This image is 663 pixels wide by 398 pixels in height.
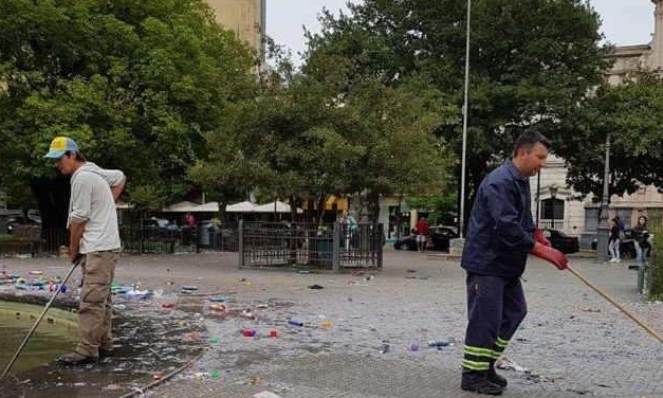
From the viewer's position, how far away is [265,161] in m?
16.9

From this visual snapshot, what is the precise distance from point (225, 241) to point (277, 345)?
63.8 feet

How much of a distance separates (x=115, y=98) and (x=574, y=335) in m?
16.2

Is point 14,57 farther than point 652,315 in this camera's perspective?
Yes

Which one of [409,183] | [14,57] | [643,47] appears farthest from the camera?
[643,47]

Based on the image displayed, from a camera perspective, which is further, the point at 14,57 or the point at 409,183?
the point at 14,57

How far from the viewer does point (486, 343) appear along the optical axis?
525 centimetres

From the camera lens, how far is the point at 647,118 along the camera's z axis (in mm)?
28995

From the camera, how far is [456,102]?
2820cm

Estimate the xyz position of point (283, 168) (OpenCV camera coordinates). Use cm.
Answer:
(-111, -71, 1703)

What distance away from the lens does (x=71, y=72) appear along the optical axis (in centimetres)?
2148

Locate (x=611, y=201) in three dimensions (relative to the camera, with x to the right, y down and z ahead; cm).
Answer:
(1930, 18, 4898)

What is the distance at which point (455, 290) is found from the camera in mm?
13441

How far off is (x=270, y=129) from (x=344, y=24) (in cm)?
1523

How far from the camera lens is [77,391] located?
511 cm

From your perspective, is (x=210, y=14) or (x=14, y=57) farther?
(x=210, y=14)

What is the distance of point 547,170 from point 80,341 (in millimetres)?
51484

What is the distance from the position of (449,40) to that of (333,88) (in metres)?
14.2

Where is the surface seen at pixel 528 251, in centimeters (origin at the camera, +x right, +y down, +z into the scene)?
(141, 37, 512)

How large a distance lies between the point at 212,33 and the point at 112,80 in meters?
6.15

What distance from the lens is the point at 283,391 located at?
5.31 metres

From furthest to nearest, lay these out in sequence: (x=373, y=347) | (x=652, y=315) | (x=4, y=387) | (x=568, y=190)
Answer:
(x=568, y=190) > (x=652, y=315) > (x=373, y=347) > (x=4, y=387)

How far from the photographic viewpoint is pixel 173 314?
355 inches
